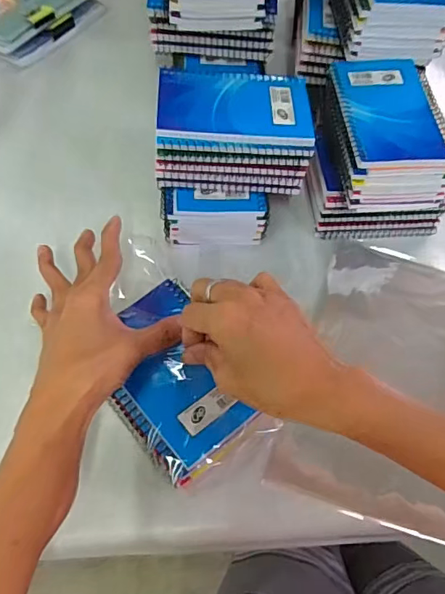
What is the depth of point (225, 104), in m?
0.41
